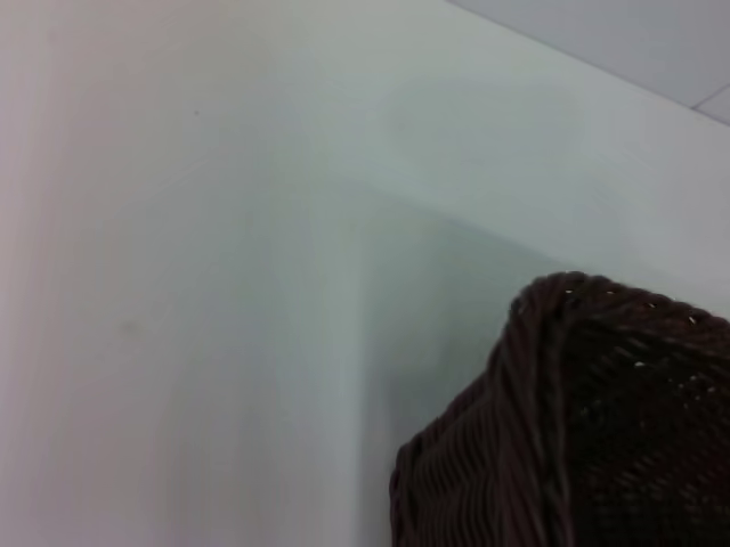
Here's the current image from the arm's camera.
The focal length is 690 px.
The image puts the point at 452,372 at a depth of 29.9 centimetres.
Relative to the camera, the point at 160,50 is deeper than the point at 175,517 by 6.0 centimetres.
From where the picture was taken, the point at 238,350 is about 26.0 centimetres away.
Along the camera's viewing axis, the point at 342,470 is 26.2 centimetres out.
The scene depth at the point at 365,48 is 34.6 centimetres.
The straight-line distance between the point at 238,350 and the point at 365,48 is 17.2 centimetres.
The point at 572,199 lies at roughly 37.3 centimetres from the camera.
